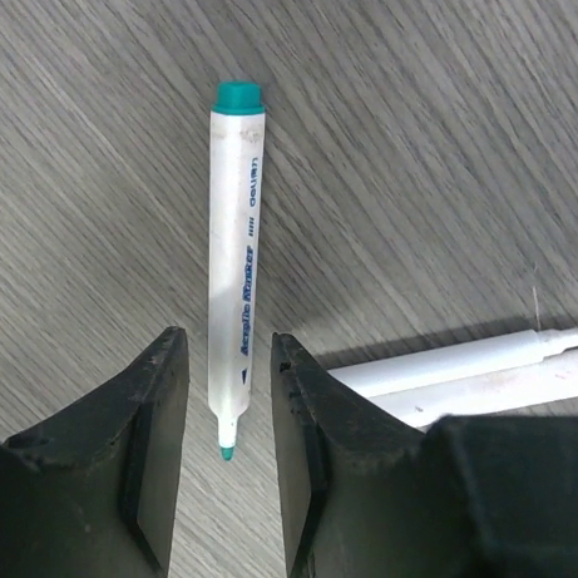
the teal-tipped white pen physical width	1.2 centimetres
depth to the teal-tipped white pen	12.5 centimetres
